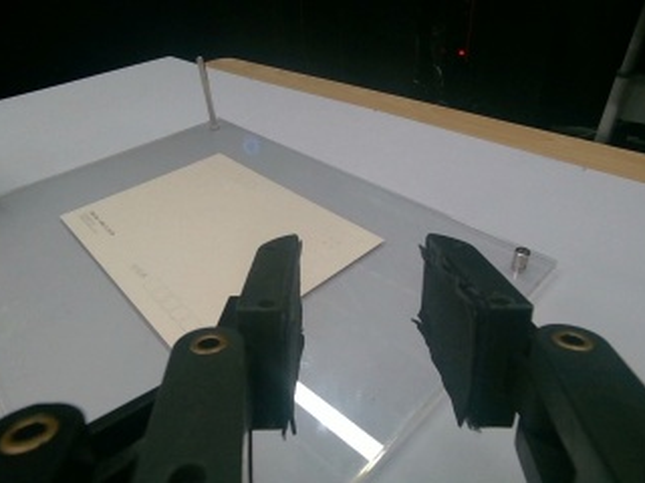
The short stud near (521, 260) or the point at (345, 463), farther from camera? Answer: short stud near (521, 260)
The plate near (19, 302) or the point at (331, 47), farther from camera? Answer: point at (331, 47)
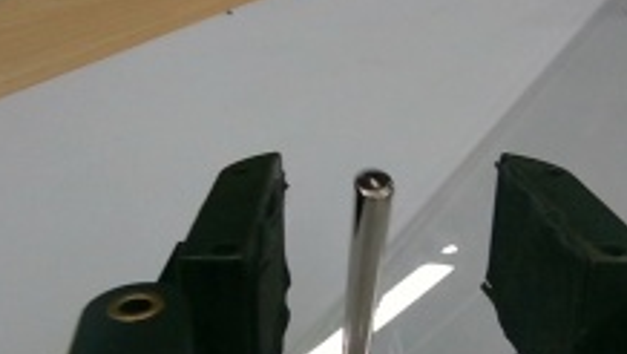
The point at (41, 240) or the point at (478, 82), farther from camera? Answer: point at (478, 82)
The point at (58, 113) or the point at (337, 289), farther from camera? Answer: point at (58, 113)
